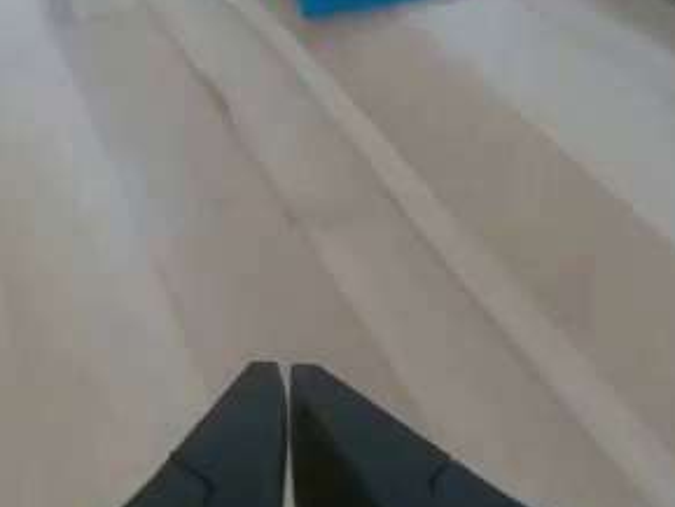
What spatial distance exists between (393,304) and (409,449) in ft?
0.472

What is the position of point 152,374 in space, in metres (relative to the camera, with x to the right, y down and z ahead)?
(-0.051, 0.034, 0.206)

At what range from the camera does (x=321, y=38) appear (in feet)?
1.076

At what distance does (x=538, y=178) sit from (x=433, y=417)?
0.326 feet

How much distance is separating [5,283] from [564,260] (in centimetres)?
17.0

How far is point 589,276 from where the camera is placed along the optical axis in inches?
9.04

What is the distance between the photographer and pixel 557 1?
0.340m

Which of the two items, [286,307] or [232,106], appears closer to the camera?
[286,307]

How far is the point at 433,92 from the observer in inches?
11.70

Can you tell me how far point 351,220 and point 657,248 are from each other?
3.50 inches

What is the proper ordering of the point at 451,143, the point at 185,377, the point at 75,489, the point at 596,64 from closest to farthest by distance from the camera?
the point at 75,489 → the point at 185,377 → the point at 451,143 → the point at 596,64

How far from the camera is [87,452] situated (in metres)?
0.189

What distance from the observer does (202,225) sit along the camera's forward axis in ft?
0.816

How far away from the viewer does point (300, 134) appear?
281 mm

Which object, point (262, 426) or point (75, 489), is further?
point (75, 489)

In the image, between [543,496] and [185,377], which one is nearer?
[543,496]

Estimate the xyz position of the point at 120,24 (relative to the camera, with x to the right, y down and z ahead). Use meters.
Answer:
(-0.100, -0.105, 0.344)

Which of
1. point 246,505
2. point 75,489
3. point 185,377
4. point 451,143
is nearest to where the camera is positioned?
point 246,505

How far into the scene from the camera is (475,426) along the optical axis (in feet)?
0.639

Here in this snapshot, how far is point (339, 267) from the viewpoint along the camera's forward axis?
235 mm

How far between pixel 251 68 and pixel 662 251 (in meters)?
0.167

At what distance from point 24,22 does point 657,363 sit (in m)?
0.304

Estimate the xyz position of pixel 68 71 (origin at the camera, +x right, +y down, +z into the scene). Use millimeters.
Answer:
(-116, -79, 319)
